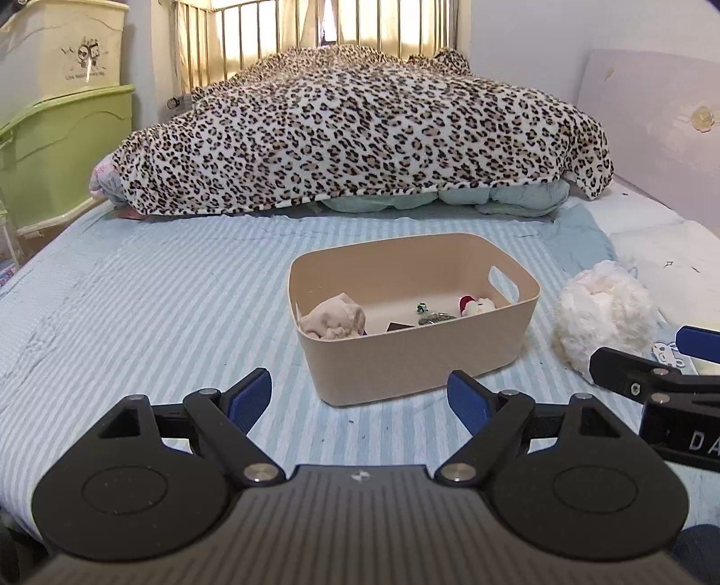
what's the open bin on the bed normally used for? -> storing small items
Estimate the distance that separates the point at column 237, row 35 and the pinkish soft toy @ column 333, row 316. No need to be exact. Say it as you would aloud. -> Two hundred thirteen centimetres
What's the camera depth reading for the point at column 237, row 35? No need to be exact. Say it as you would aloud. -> One hundred fifty-three centimetres
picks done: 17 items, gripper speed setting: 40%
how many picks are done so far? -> 17 items
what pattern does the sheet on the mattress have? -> It has light blue and white stripes.
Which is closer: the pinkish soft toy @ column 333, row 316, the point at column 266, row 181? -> The pinkish soft toy @ column 333, row 316
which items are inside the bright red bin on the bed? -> The bin on the bed is beige, not red, and it holds a few small items including what looks like a pinkish soft toy.
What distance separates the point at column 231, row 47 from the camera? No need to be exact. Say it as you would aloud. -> One hundred fifty-eight centimetres
